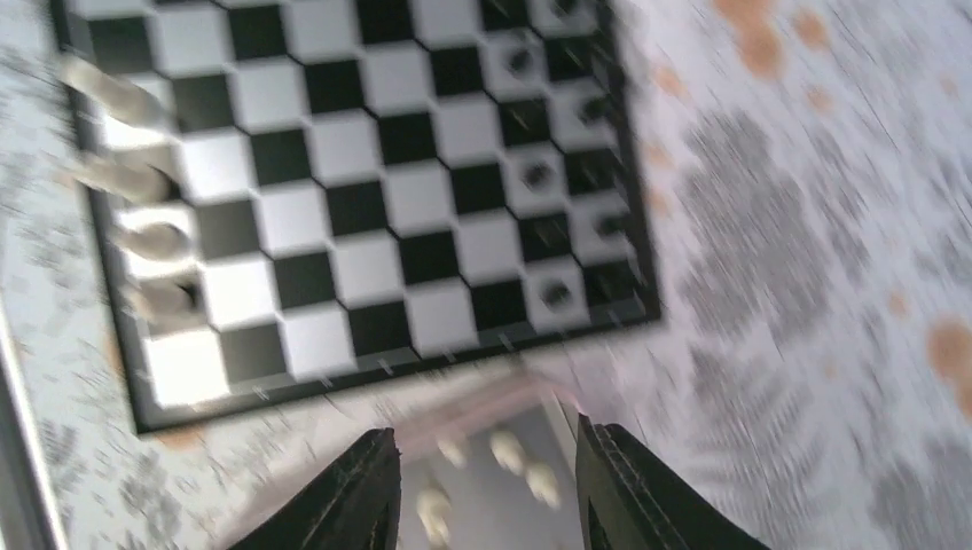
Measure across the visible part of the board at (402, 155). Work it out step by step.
Real span ≈ 27.8 cm
Opposite edges: (93, 217), (626, 111)
Span in pixels = √((626 − 93)² + (217 − 111)²) = 543 px
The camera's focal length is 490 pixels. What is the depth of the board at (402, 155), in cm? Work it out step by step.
Distance from the camera = focal length × real span ÷ span in pixels = 490 × 27.8 ÷ 543 = 25.1 cm
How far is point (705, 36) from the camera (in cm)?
30.1
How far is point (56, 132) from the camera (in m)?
0.246
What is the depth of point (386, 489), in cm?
8.7
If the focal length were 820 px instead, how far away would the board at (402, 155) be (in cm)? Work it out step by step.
Distance from the camera = focal length × real span ÷ span in pixels = 820 × 27.8 ÷ 543 = 42.0 cm
